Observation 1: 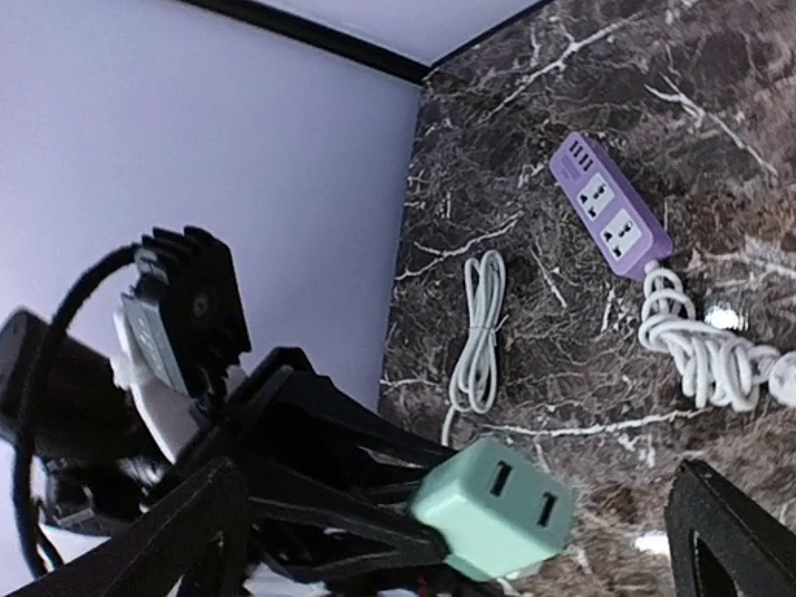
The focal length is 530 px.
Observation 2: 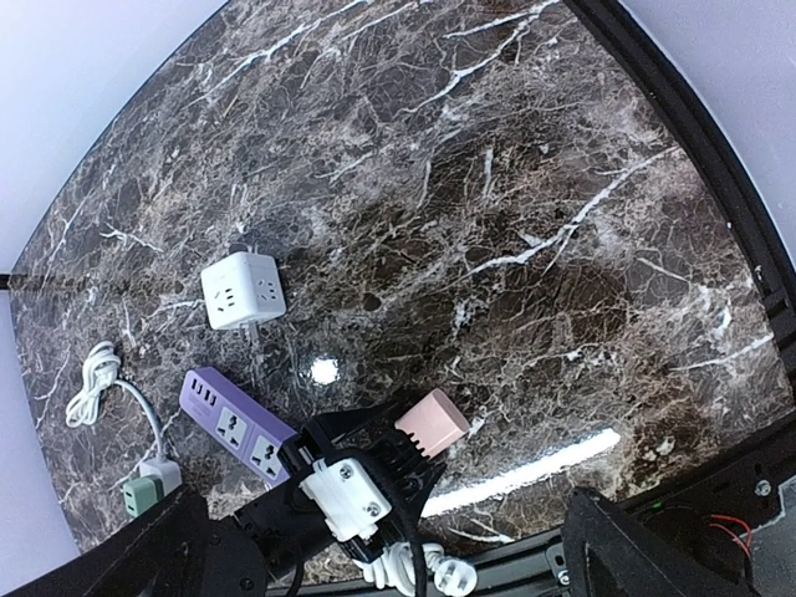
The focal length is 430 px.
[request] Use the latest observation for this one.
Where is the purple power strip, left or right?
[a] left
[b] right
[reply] [a] left
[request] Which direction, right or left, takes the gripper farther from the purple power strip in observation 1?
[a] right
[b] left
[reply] [b] left
